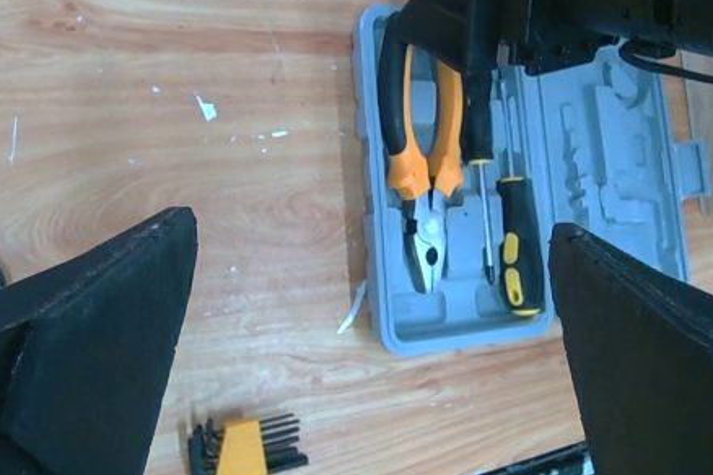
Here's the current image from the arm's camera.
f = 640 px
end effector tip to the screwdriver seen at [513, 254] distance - 25.6 centimeters
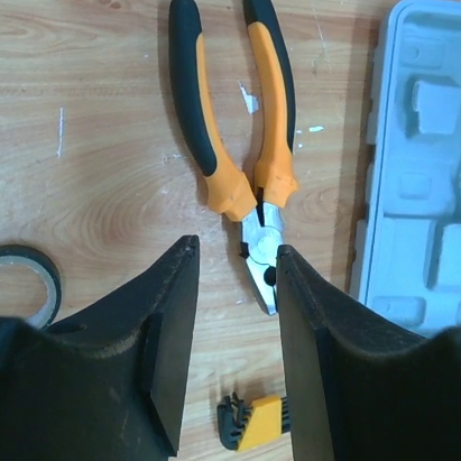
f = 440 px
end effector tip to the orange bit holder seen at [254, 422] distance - 13.7 centimeters
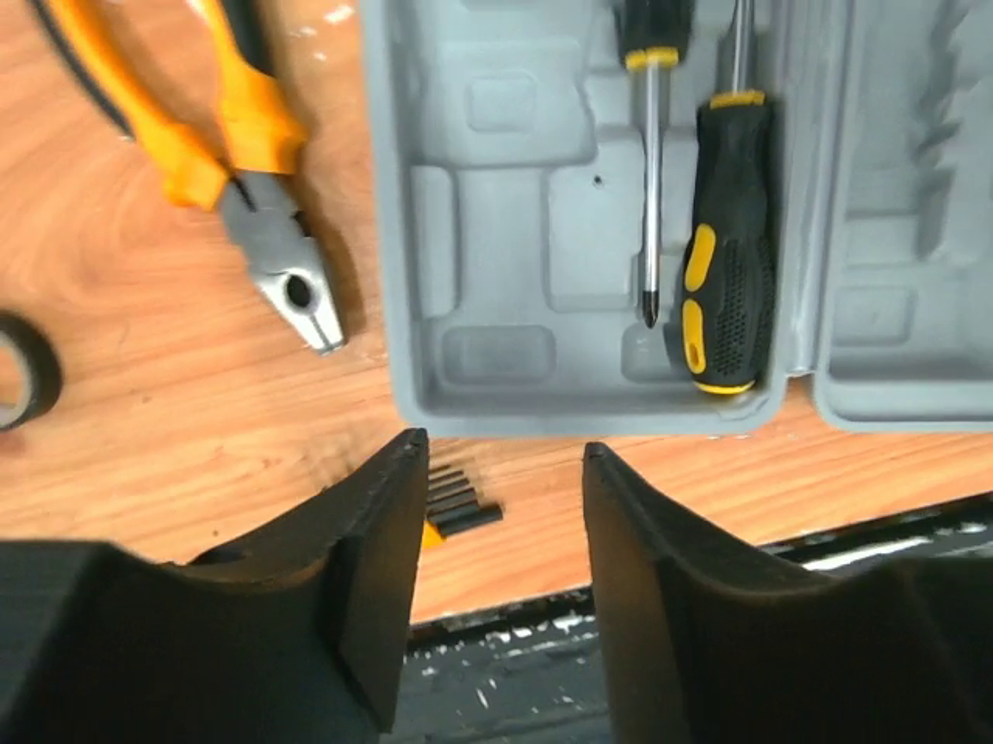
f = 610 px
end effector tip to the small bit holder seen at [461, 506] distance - 7.3 centimeters
